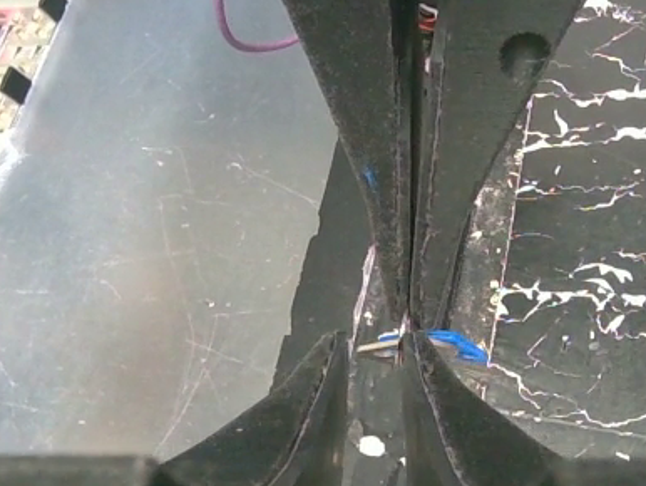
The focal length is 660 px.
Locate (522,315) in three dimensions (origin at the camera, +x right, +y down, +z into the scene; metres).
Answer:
(0.135, 0.049, 0.433)

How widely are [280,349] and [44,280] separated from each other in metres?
0.258

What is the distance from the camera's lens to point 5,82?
722 mm

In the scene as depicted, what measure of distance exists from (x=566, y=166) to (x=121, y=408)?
389mm

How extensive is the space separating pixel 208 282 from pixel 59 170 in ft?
0.760

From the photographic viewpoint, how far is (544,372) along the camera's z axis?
413mm

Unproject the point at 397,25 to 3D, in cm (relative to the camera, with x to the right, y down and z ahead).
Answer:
(1.2, -3.5, 10.5)

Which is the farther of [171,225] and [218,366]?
[171,225]

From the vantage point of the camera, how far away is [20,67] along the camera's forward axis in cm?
75.5

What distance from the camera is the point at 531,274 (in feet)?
1.449

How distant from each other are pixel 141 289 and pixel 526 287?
0.320m

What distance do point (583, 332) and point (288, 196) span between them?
0.257 meters

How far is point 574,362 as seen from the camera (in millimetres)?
408

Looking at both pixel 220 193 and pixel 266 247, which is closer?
pixel 266 247

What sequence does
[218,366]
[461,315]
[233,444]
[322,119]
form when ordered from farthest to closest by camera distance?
[322,119] > [218,366] > [461,315] > [233,444]

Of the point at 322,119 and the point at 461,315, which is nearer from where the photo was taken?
the point at 461,315

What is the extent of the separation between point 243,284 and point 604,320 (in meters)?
0.274

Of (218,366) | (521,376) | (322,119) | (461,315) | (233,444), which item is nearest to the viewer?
(233,444)

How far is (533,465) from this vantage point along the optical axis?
0.244 ft

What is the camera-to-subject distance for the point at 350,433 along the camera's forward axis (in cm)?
44.9

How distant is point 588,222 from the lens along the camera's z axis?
0.440 m

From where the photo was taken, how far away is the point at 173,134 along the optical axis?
62.7 cm

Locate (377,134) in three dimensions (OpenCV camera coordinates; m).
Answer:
(0.010, -0.020, 0.121)
